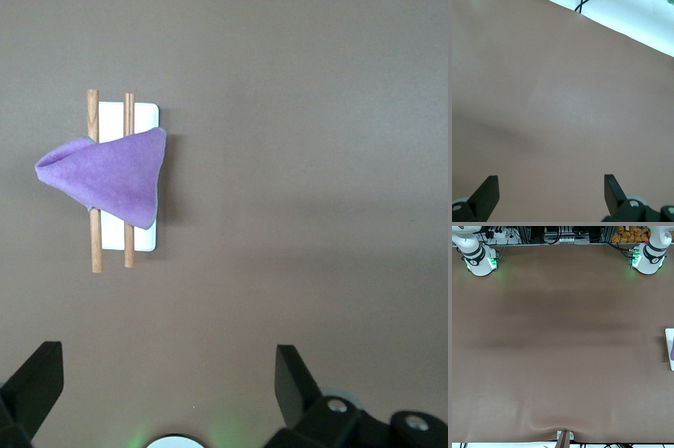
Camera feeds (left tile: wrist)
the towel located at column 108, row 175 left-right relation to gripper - Left
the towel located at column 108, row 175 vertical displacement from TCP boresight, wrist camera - 4.0 inches up
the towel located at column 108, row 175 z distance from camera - 18.0 inches
